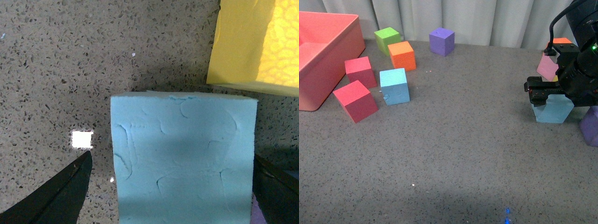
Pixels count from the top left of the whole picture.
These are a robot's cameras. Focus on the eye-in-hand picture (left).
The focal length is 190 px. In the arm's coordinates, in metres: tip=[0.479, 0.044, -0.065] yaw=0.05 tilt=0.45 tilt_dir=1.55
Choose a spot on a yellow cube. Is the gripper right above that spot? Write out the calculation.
Yellow cube: pixel (254, 42)
Spot straight below the gripper: (164, 155)
Error right in the image ≈ 0.033 m
Error up in the image ≈ 0.053 m
Image right, in the arm's axes = (cos(yaw), sin(yaw)) = (cos(0.05), sin(0.05)) = (0.999, 0.050)
Image up, in the arm's axes = (-sin(yaw), cos(yaw)) = (-0.050, 0.999)
Move = error right × image right + error up × image up = 0.033 × (0.999, 0.050) + 0.053 × (-0.050, 0.999) = (0.030, 0.055) m
Goal = tip + move = (0.479, 0.044) + (0.030, 0.055) = (0.509, 0.099) m
Distance to move = √(0.030² + 0.055²) = 0.063 m
Lined up (within 0.02 m)? 0.063 ≥ 0.02, so no
